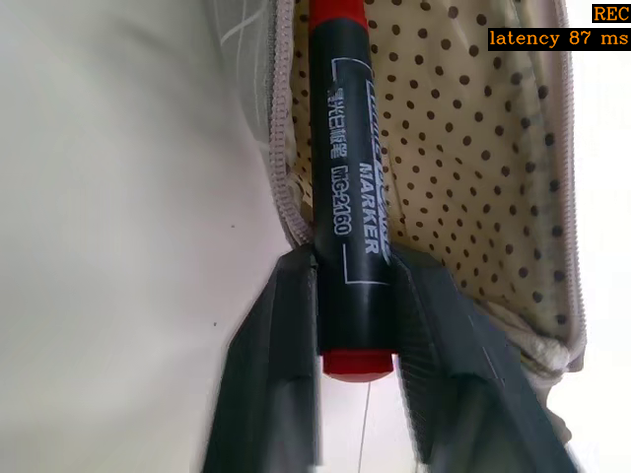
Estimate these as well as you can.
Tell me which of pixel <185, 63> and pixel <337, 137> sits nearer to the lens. It looks like pixel <337, 137> is nearer.
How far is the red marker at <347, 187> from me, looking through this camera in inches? Somewhere near 3.6 in.
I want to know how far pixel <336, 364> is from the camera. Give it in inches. About 3.2 in.
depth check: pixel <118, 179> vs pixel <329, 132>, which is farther Pixel <118, 179> is more distant.
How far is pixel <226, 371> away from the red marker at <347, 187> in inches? The distance is about 1.9 in.
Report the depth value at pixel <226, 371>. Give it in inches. It's roughly 2.4 in from the lens.
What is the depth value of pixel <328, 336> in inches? 3.3 in.
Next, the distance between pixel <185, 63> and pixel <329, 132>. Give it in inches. I'd say 3.8 in.
